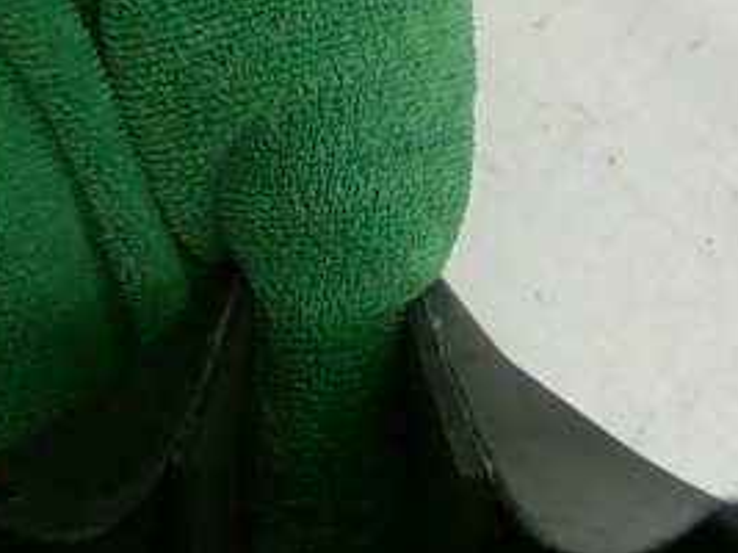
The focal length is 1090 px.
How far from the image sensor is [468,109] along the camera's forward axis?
137mm

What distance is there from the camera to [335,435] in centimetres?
13.1

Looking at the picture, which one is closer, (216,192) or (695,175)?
(216,192)

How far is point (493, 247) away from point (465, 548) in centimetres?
11.7

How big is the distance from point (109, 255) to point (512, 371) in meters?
0.055

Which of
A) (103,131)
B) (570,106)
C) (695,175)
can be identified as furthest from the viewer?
(695,175)

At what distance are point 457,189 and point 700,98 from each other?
0.343 feet

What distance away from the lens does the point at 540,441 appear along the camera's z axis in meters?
0.089

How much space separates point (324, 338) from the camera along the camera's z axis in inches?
5.05

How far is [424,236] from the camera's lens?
0.131 meters

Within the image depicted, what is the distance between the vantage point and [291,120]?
0.123 meters

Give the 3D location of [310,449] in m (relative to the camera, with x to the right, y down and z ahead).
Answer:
(-0.007, 0.020, 0.132)

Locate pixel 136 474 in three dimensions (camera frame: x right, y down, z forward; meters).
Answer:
(-0.017, 0.014, 0.081)

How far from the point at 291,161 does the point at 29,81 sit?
32 mm

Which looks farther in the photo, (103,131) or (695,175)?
(695,175)

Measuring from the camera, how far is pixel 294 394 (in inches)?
5.12

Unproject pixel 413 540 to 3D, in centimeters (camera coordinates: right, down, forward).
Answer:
(0.5, 3.2, 13.8)

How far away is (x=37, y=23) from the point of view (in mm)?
119

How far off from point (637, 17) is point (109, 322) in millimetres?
122

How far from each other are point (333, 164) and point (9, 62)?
0.129ft

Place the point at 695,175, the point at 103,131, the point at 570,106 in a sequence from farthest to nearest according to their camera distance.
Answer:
the point at 695,175 → the point at 570,106 → the point at 103,131

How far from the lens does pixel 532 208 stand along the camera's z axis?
20.1cm
